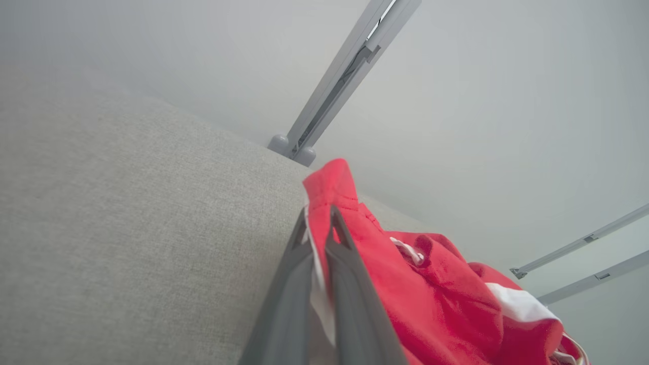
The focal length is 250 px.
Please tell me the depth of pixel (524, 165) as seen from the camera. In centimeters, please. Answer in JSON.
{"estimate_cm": 65.1}
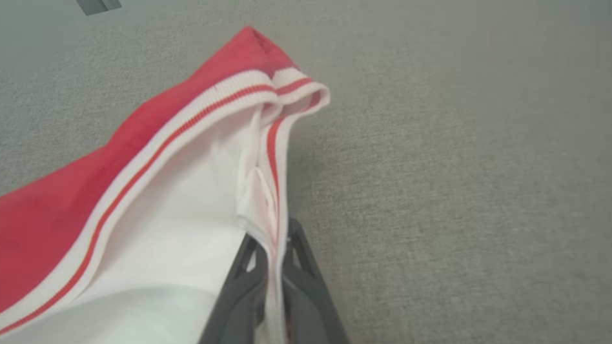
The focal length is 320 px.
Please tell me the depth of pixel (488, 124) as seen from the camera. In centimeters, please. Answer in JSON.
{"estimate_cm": 15.2}
